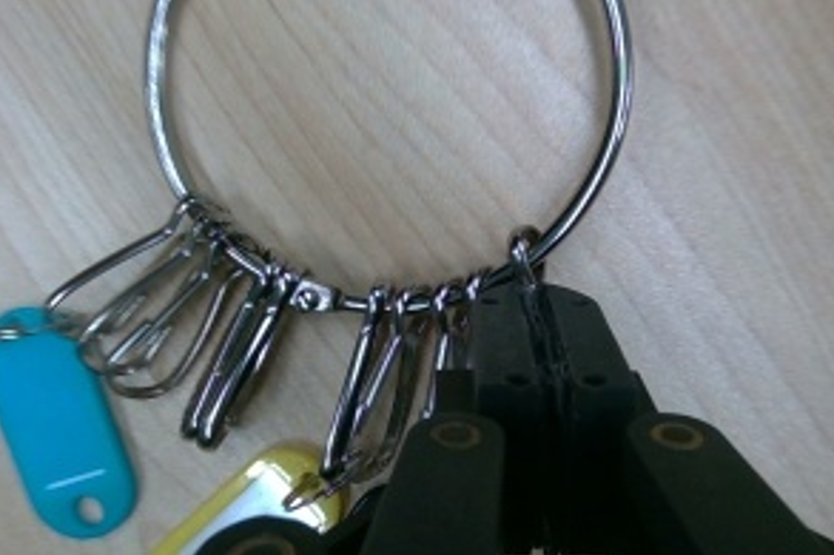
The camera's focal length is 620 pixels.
The estimated width of the blue tag at (44, 388) is 21 mm.
End to end, the blue tag at (44, 388) spans about 46 mm.
